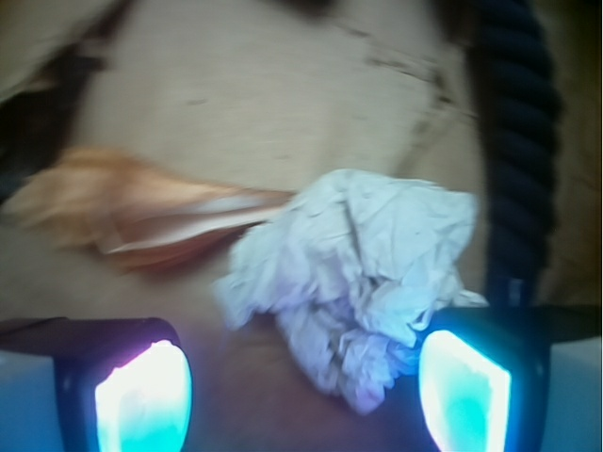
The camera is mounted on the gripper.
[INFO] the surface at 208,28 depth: 0.101 m.
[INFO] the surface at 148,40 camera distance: 0.101 m.
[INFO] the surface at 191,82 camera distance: 0.102 m.
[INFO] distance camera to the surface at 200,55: 0.102 m.
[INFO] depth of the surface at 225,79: 0.102 m.
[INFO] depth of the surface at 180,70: 0.102 m.
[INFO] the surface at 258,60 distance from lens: 0.102 m.
